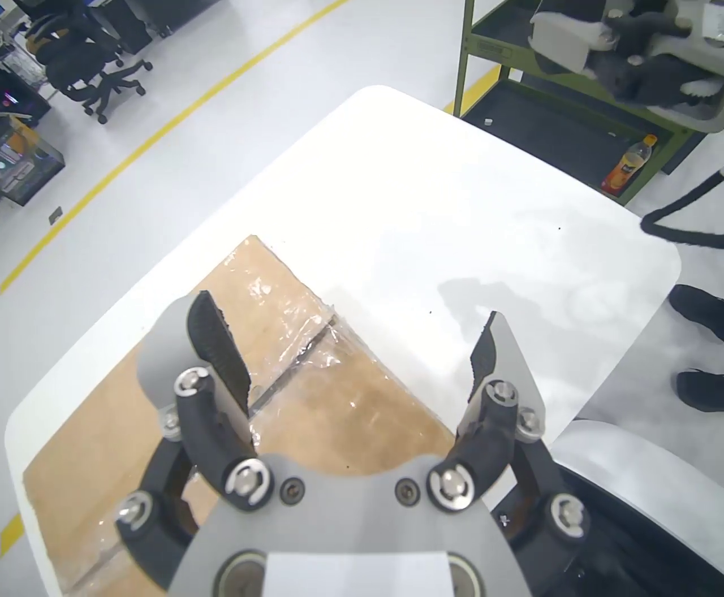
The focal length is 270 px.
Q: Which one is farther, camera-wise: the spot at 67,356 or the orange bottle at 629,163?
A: The orange bottle at 629,163
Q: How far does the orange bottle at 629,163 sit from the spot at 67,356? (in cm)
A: 148.1 cm
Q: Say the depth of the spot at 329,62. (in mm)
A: 1604 mm
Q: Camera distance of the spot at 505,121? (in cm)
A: 100.4 cm
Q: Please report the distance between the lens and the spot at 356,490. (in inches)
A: 2.4 in
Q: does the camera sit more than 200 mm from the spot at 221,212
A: Yes
